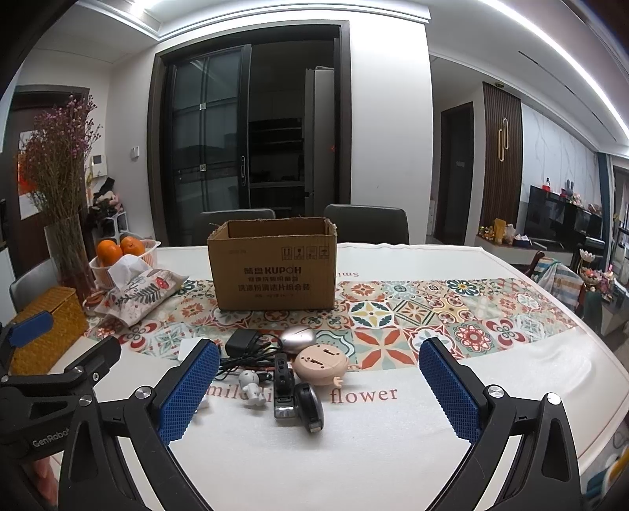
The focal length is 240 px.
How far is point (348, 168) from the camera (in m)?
1.492
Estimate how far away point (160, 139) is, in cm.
142.4
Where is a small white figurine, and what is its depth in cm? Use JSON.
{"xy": [247, 380], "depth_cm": 27.3}
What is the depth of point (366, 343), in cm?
37.6
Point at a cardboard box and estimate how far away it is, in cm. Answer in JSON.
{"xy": [267, 265], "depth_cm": 41.5}
